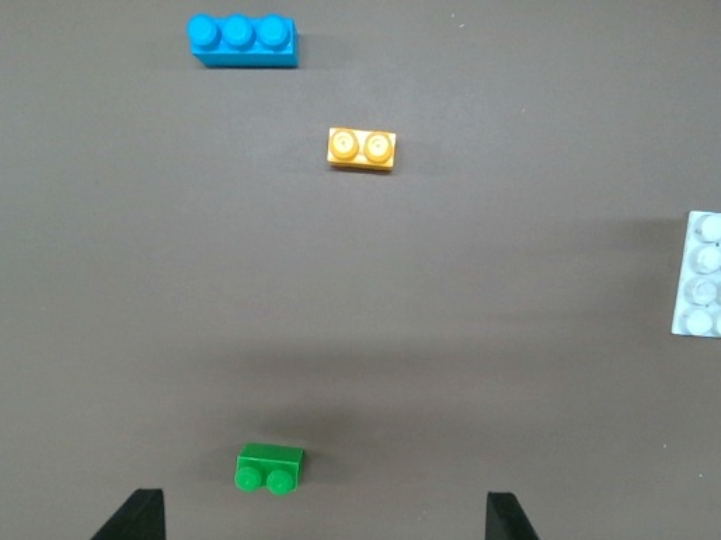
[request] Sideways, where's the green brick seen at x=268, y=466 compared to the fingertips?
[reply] 8.4 centimetres left
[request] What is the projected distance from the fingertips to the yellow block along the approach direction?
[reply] 34.8 centimetres
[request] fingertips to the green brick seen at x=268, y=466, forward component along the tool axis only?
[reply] 37.0 centimetres
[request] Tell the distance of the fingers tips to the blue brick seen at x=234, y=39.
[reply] 44.0 centimetres
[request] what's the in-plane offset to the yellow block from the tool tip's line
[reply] 1.5 centimetres right and 16.7 centimetres up
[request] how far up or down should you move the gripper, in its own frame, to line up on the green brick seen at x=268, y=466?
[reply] 14.0 centimetres down
